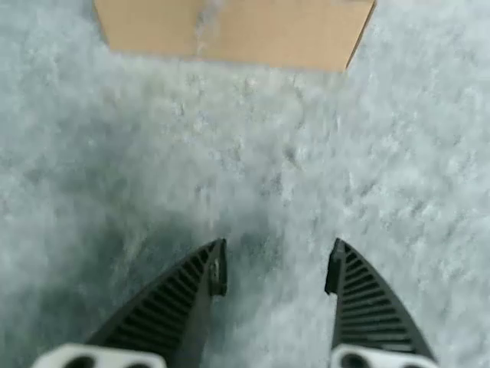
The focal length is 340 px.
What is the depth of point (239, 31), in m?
0.194
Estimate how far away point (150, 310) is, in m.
0.090
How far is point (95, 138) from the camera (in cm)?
18.5
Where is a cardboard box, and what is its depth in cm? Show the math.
Position in the image: (289, 34)
Opposite edges: (106, 35), (360, 35)
Span in the image = 360 - 106 = 254 px
True span ≈ 14.7 cm
Distance from the camera = focal length · true span / span in the image = 340 · 14.7 / 254 = 19.7 cm
